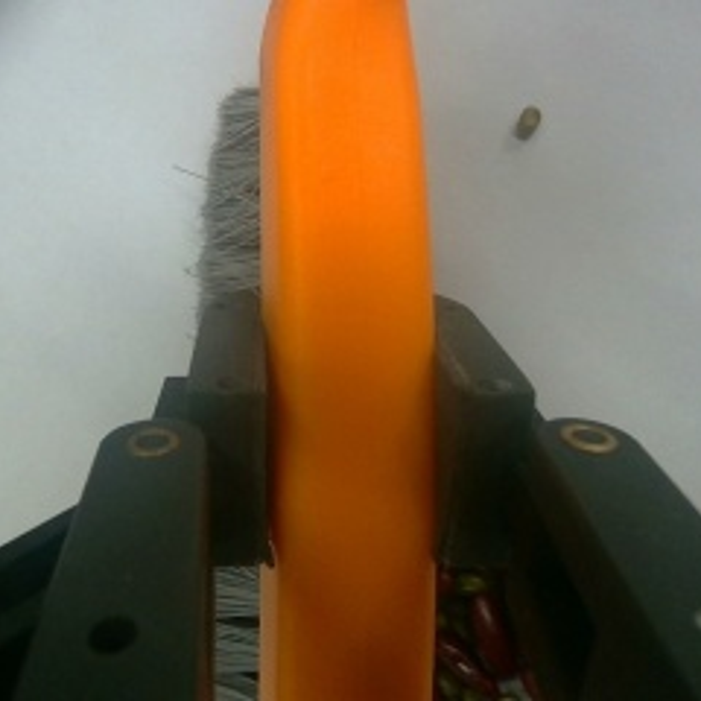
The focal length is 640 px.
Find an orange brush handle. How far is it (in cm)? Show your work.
Location: (343, 211)
Edges: (268, 350), (429, 350)
Size in pixels = 429 − 268 = 161 px
Actual size ≈ 2.0 cm
Distance = focal length × actual size ÷ size in pixels = 640 × 2.0 ÷ 161 = 8.0 cm
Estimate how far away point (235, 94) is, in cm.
15.4
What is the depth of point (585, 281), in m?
0.123
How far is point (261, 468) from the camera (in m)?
0.075
